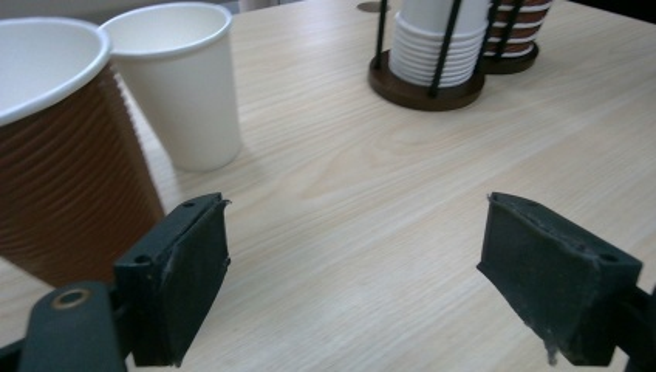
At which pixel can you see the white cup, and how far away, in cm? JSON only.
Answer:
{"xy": [181, 86], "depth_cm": 18.3}

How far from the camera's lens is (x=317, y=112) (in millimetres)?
286

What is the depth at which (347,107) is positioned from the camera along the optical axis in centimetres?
29.1

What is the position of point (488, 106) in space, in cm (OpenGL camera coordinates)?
(14.1, 6.9, -29.1)

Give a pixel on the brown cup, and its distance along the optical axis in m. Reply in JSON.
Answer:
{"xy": [62, 155], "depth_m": 0.110}

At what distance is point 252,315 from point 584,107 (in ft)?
1.042

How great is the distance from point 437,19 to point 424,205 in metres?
0.146

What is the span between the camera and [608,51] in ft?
1.202

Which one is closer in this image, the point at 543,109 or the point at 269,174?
the point at 269,174

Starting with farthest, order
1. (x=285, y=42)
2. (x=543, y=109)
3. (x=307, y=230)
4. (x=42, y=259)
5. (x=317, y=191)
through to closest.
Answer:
(x=285, y=42) > (x=543, y=109) > (x=317, y=191) > (x=307, y=230) > (x=42, y=259)

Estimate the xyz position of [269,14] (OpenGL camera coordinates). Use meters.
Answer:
(-0.077, 0.233, -0.457)

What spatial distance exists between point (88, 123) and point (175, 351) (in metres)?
0.087

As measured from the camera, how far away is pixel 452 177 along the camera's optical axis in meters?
0.229

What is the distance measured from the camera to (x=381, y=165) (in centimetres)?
23.9

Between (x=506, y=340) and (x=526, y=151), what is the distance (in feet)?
0.497

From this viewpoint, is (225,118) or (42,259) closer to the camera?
(42,259)

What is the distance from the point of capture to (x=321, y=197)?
0.217 meters

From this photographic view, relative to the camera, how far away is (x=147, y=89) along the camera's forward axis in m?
0.182

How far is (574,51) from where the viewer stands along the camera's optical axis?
0.366 meters
